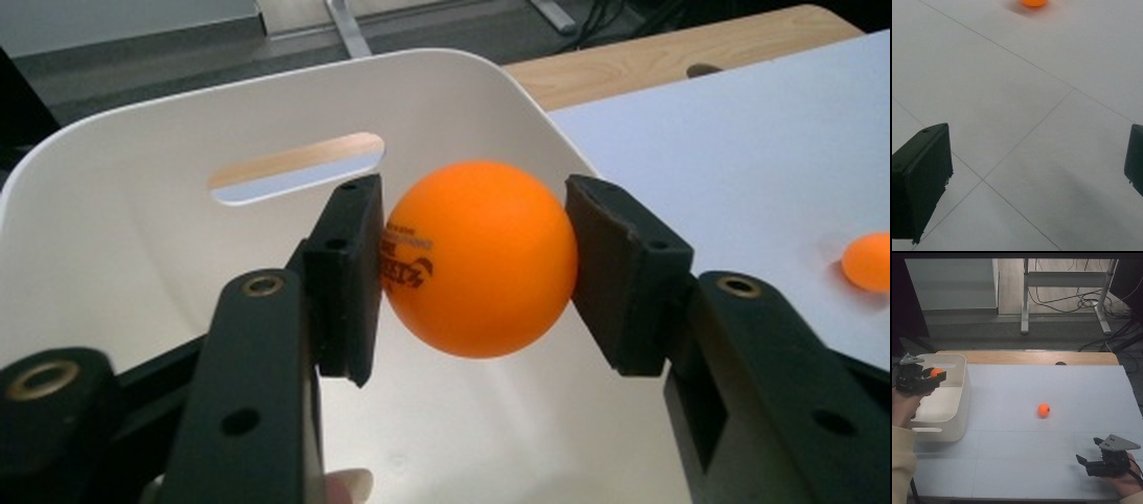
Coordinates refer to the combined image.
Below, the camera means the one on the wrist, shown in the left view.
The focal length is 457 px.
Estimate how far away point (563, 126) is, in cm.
39.8
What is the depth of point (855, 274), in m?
0.31
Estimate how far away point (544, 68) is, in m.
0.48
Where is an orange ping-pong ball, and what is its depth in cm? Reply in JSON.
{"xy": [479, 257], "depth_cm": 9.2}
